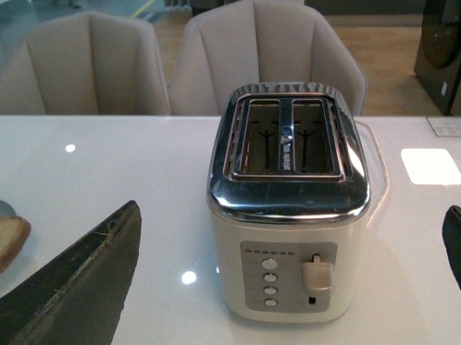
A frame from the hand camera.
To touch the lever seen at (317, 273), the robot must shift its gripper four centimetres to the right, twenty centimetres down and fifteen centimetres forward.
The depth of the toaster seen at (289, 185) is thirty-three centimetres.
